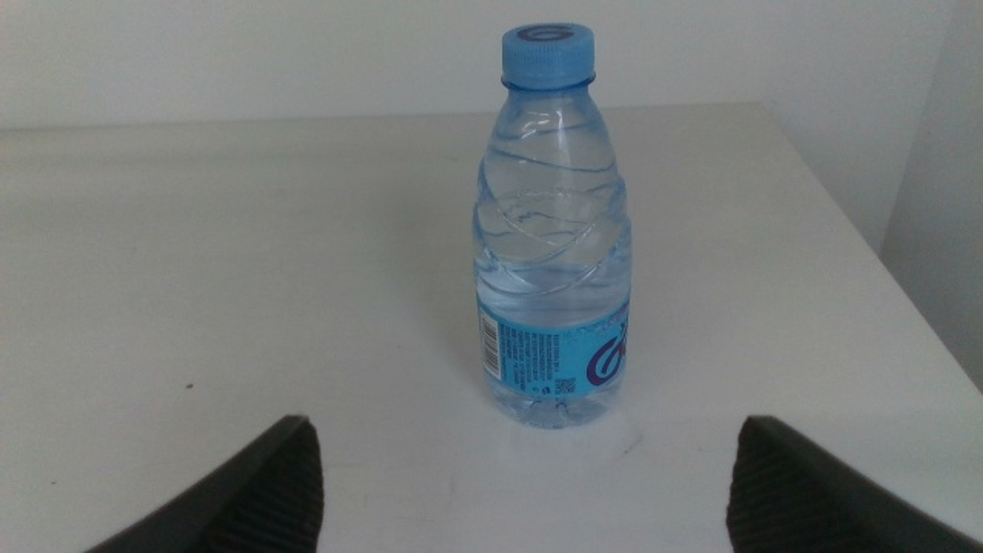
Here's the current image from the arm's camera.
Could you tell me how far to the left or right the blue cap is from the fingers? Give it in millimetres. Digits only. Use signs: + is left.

-11

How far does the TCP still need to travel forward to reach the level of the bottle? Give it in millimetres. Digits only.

141

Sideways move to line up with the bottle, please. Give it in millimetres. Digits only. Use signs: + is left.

-14

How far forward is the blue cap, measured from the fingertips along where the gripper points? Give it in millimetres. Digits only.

134

